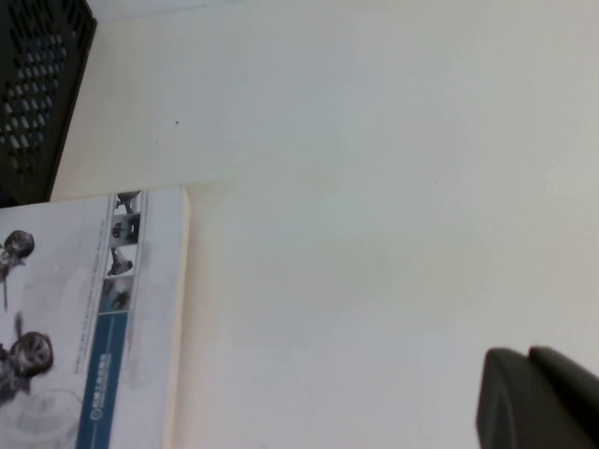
closer: the spot at pixel (432, 297) or the bare table near (374, 186) ... spot at pixel (432, 297)
the spot at pixel (568, 51) vs the spot at pixel (26, 325) closest ... spot at pixel (26, 325)
camera proximity the spot at pixel (328, 65) vs the spot at pixel (456, 135) ... spot at pixel (456, 135)
